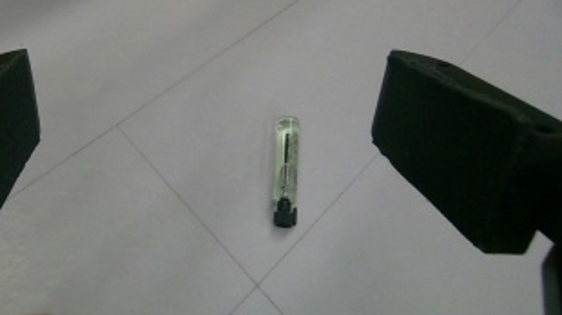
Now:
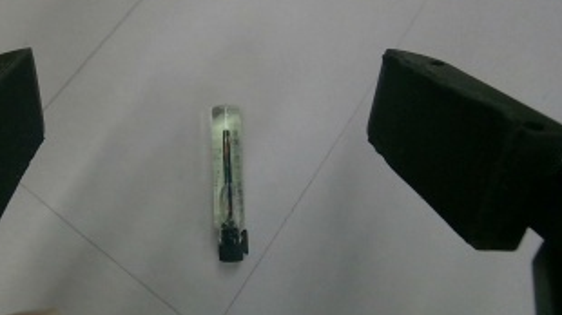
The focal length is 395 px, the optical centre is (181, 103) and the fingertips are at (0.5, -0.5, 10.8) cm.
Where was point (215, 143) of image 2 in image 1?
[279, 143]
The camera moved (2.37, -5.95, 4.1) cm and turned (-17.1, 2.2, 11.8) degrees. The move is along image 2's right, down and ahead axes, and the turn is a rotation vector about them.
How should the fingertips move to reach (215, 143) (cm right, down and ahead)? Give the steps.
Same point in image 1: (279, 143)
Lens distortion: small
Corrected for the turn = (279, 143) rotated by (17.1, -2.2, -11.8) degrees = (259, 5)
Disparity in y = 5 - 143 = -138 px
Pixels from centre = 5 - 103 = -98 px
Depth = (focal length × move down - pixels from centre × move ahead) / disparity = (395 × (-5.95) - (-98) × 4.1) / (-138) = (-2350.25 - (-401.8)) / (-138) = -1948.45 / (-138) = 14.1 cm
Right of the camera = (x - centre x) × depth / focal length = (215 - 181) × 14.1 / 395 = 1.2 cm
Down from the camera = (y - centre y) × depth / focal length = (143 - 103) × 14.1 / 395 = 1.4 cm
From the fingertips = (right, down, depth) - fingertips = (1.2, 1.4, 14.1) - (0.5, -0.5, 10.8) = (0.7, 1.9, 3.3) cm
Would the fingertips close on that exact spot? no
